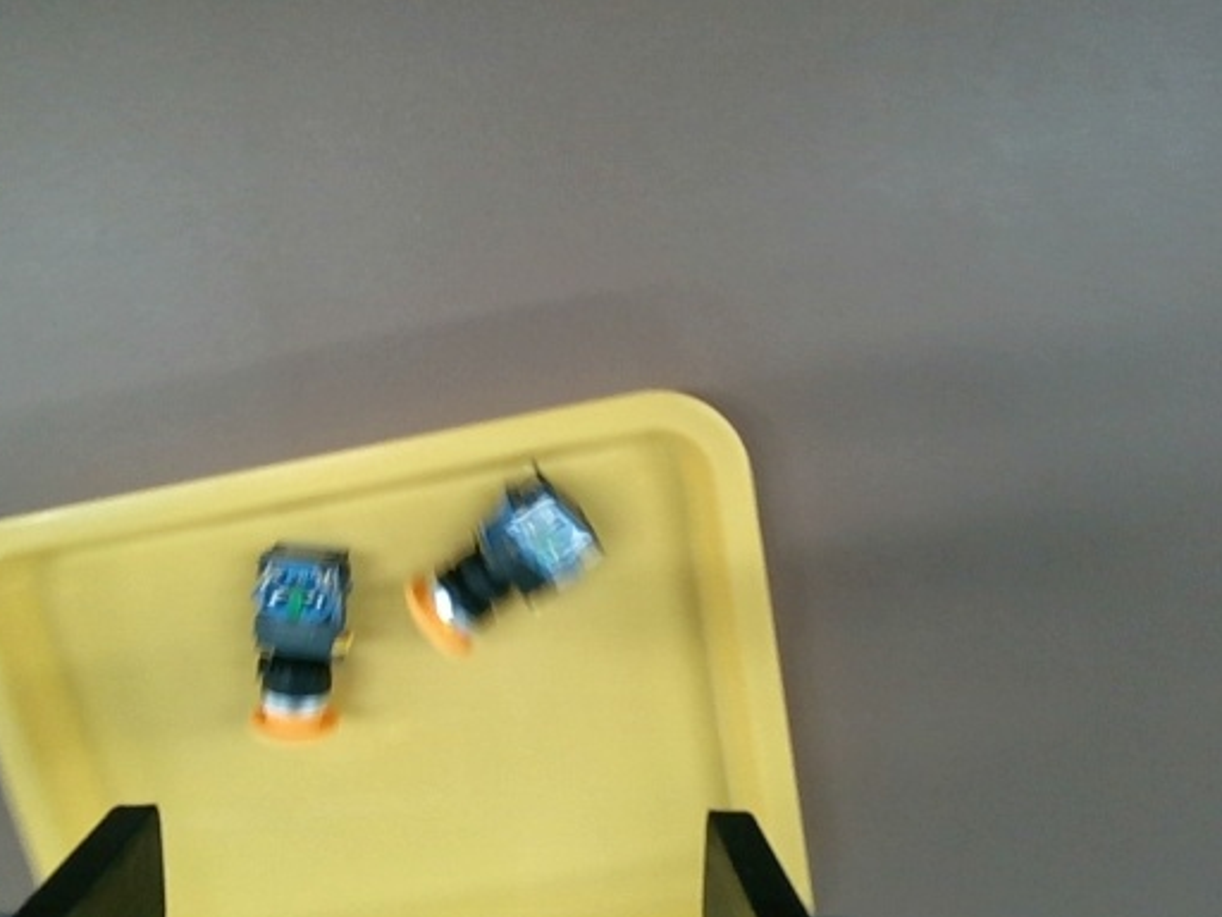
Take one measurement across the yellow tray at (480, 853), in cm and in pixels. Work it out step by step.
Real span ~ 33.3 cm
Opposite edges: (17, 820), (776, 670)
Span in the image = sqrt((776 - 17)**2 + (820 - 670)**2) = 774 px
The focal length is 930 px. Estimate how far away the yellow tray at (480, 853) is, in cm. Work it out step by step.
Distance = focal length * real span / span in the image = 930 * 33.3 / 774 = 40.0 cm
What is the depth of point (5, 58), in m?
0.36
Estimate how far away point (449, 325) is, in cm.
37.7
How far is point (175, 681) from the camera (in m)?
0.42
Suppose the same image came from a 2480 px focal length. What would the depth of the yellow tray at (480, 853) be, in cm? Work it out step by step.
Distance = focal length * real span / span in the image = 2480 * 33.3 / 774 = 106.7 cm
